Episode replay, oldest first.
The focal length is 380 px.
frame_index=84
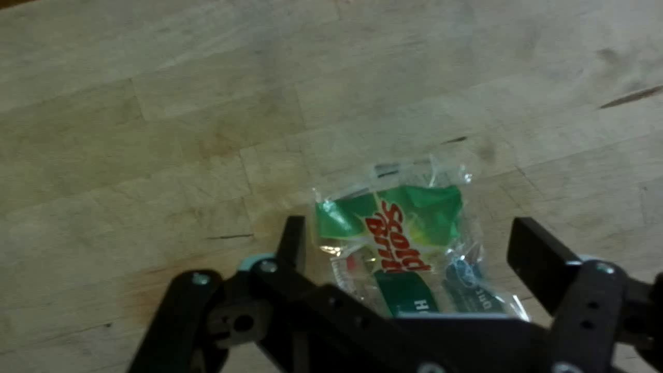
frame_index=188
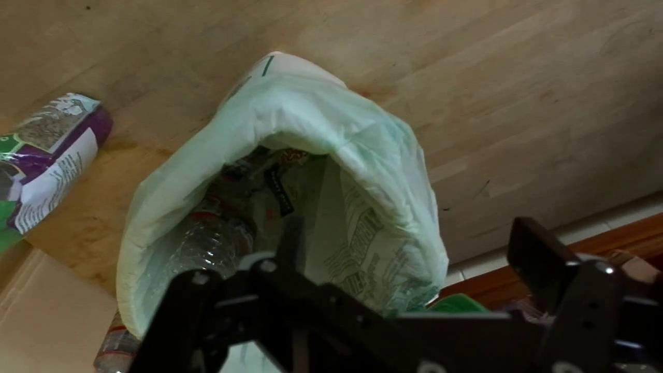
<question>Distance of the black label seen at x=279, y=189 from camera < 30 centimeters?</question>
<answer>No</answer>
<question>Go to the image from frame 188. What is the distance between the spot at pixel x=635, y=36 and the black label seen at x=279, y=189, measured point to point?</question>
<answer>Just about 42.3 centimeters.</answer>
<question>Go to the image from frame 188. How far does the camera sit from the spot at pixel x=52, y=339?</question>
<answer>Its depth is about 172.5 centimeters.</answer>
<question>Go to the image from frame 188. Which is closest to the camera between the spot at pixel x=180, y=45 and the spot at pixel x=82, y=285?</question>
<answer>The spot at pixel x=180, y=45.</answer>
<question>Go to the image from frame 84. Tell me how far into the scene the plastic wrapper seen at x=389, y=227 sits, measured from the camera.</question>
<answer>Maybe 17.2 centimeters.</answer>
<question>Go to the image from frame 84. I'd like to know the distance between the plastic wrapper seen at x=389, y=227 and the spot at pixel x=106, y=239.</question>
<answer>14.2 centimeters</answer>
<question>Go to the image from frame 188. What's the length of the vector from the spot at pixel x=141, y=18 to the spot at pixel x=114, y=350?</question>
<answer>Best guess: 40.5 centimeters.</answer>
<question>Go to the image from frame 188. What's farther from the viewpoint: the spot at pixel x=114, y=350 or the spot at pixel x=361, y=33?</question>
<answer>Probably the spot at pixel x=114, y=350.</answer>
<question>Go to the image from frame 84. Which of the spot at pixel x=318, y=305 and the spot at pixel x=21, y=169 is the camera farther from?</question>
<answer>The spot at pixel x=21, y=169 sits farther back.</answer>
